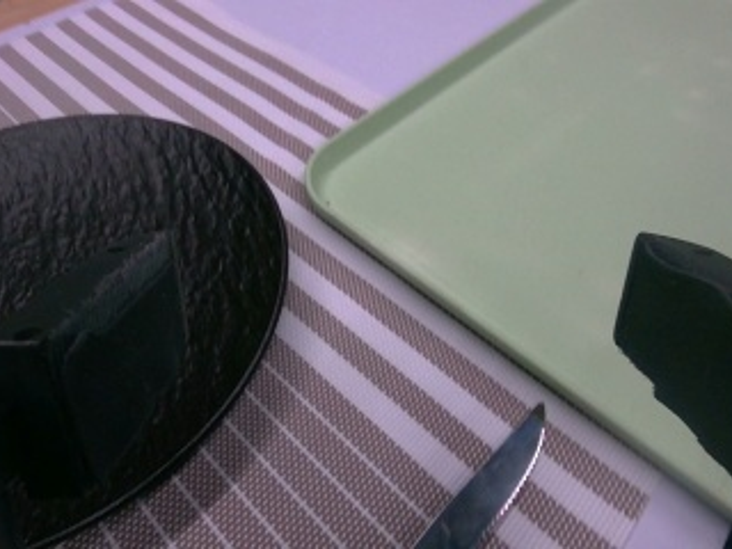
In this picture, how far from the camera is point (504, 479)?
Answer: 17.2 cm.
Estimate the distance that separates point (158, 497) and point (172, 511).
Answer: 0.7 cm.
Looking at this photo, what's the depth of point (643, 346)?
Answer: 8.7 cm.
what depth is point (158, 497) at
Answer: 17.1 cm.
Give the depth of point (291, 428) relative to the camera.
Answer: 18.4 cm.
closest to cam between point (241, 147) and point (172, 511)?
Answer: Point (172, 511).
